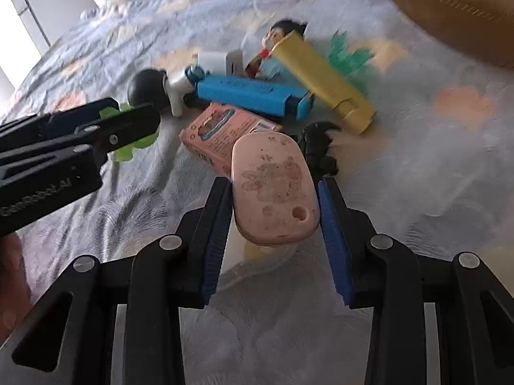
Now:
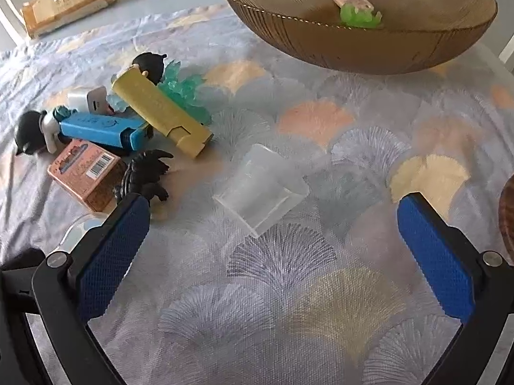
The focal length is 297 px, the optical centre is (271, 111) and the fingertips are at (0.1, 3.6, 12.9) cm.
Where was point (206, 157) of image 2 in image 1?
[370, 132]
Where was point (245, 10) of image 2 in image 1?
out of view
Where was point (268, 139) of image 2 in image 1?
[427, 120]
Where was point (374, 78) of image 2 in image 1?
[505, 73]
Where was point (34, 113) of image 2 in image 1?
[154, 71]
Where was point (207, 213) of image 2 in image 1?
[380, 190]
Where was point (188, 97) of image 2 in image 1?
[362, 70]
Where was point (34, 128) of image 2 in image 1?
[154, 88]
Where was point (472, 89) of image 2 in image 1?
out of view
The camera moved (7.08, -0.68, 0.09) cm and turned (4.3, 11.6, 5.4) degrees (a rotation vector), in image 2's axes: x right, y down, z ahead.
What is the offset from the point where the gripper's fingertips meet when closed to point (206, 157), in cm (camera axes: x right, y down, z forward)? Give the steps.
Match in image 1: (370, 132)
Lens distortion: small
With the camera's turn undone = (370, 132) rotated by (-4.3, -11.6, -5.4) degrees = (310, 147)
Parallax in x = 310 - 206 = 104 px
Pixels from centre = 310 - 271 = 39 px
Depth = (focal length * move right - pixels from centre * move ahead) / parallax = (297 * 7.08 - 39 * 0.09) / 104 = (2102.76 - 3.51) / 104 = 2099.25 / 104 = 20.2 cm
Right of the camera = (x - centre x) * depth / focal length = (206 - 271) * 20.2 / 297 = -4.4 cm
Down from the camera = (y - centre y) * depth / focal length = (157 - 111) * 20.2 / 297 = 3.1 cm
Offset = (right, down, depth) - fingertips = (-4.4, 3.1, 20.2) - (0.1, 3.6, 12.9) = (-4.5, -0.5, 7.3) cm
Between the fingers? no
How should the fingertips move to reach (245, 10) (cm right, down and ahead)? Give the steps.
Match in image 1: out of view, so can't triangulate
Estimated depth: about 20.2 cm
Right of the camera: about -1.8 cm
Down from the camera: about -7.2 cm
Offset = (right, down, depth) - fingertips = (-1.8, -7.2, 20.2) - (0.1, 3.6, 12.9) = (-1.9, -10.8, 7.3) cm
Between the fingers? no
